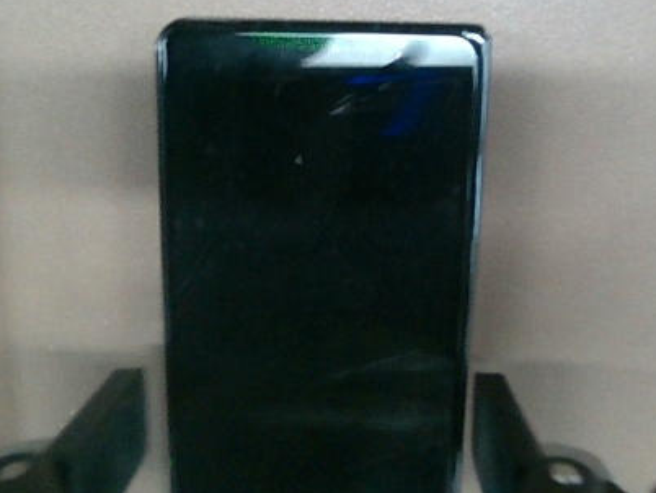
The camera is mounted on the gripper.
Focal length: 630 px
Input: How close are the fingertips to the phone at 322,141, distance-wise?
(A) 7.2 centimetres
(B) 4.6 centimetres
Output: A
